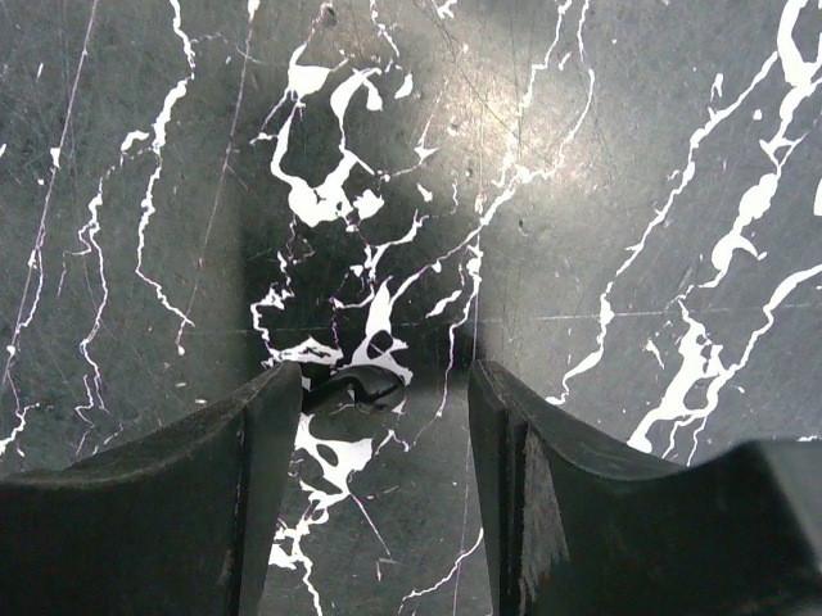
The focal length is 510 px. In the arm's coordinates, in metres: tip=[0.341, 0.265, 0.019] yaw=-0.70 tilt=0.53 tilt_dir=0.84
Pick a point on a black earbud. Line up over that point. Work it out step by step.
Black earbud: at (349, 384)
Spot straight below the gripper: (384, 363)
Offset right in the image ≈ -0.011 m
Offset up in the image ≈ -0.008 m
Image right, in the arm's axes = (cos(yaw), sin(yaw)) = (cos(-0.70), sin(-0.70)) = (0.765, -0.644)
Image up, in the arm's axes = (-sin(yaw), cos(yaw)) = (0.644, 0.765)
Move = offset right × image right + offset up × image up = -0.011 × (0.765, -0.644) + (-0.008) × (0.644, 0.765) = (-0.014, 0.001) m
Target = tip + move = (0.341, 0.265) + (-0.014, 0.001) = (0.327, 0.266) m
Distance to move = √((-0.014)² + 0.001²) = 0.014 m
Lined up to begin with (within 0.02 m)? 0.014 < 0.02, so yes
